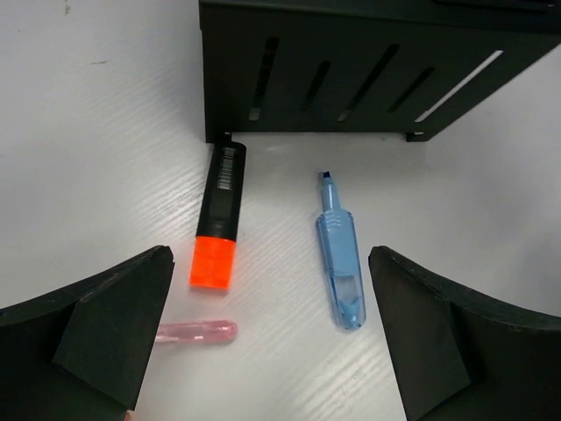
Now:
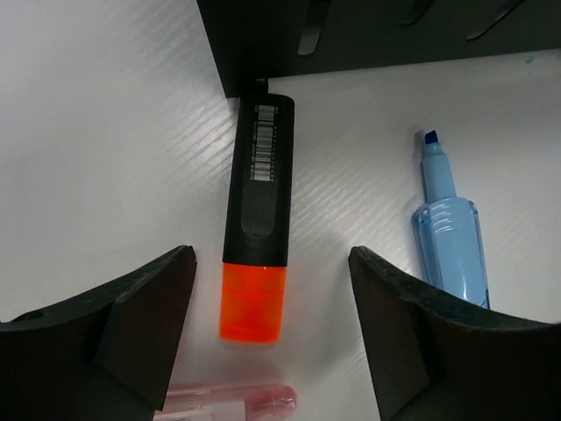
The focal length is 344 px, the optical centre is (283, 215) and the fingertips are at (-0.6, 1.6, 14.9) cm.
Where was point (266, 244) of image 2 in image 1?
[224, 226]
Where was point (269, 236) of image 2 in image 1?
[226, 221]
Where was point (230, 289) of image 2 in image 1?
[199, 252]
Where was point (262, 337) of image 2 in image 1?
[218, 284]
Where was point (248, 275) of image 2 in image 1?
[212, 244]
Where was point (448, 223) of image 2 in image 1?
[335, 223]
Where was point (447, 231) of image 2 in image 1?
[335, 226]
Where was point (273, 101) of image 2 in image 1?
[234, 145]
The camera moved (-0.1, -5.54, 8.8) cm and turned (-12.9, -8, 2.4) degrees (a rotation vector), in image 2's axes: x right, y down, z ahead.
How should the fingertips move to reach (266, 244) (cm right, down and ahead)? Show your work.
Same point in image 1: (224, 226)
Lens distortion: small
Without the rotation = (224, 226) rotated by (12.9, 8, -2.4) degrees = (271, 149)
Shift in y = 149 - 244 = -95 px
Pixels from centre = 149 - 215 = -66 px
Depth = (focal length · move down - pixels from centre · move ahead) / shift = (344 · (-5.54) - (-66) · 8.8) / (-95) = (-1905.76 - (-580.8)) / (-95) = -1324.96 / (-95) = 13.9 cm
Right of the camera = (x - centre x) · depth / focal length = (266 - 283) · 13.9 / 344 = -0.7 cm
Down from the camera = (y - centre y) · depth / focal length = (244 - 215) · 13.9 / 344 = 1.2 cm
From the fingertips = (right, down, depth) - fingertips = (-0.7, 1.2, 13.9) - (-0.6, 1.6, 14.9) = (-0.1, -0.4, -1.0) cm
Would closing now pinch that exact spot? maybe
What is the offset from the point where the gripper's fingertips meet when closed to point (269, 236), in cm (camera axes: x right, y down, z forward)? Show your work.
Same point in image 1: (226, 221)
Lens distortion: small
Without the rotation = (226, 221) rotated by (12.9, 8, -2.4) degrees = (273, 144)
Shift in y = 144 - 236 = -92 px
Pixels from centre = 144 - 215 = -71 px
Depth = (focal length · move down - pixels from centre · move ahead) / shift = (344 · (-5.54) - (-71) · 8.8) / (-92) = (-1905.76 - (-624.8)) / (-92) = -1280.96 / (-92) = 13.9 cm
Right of the camera = (x - centre x) · depth / focal length = (269 - 283) · 13.9 / 344 = -0.6 cm
Down from the camera = (y - centre y) · depth / focal length = (236 - 215) · 13.9 / 344 = 0.8 cm
From the fingertips = (right, down, depth) - fingertips = (-0.6, 0.8, 13.9) - (-0.6, 1.6, 14.9) = (0.0, -0.8, -1.0) cm
Would closing now pinch that exact spot? maybe
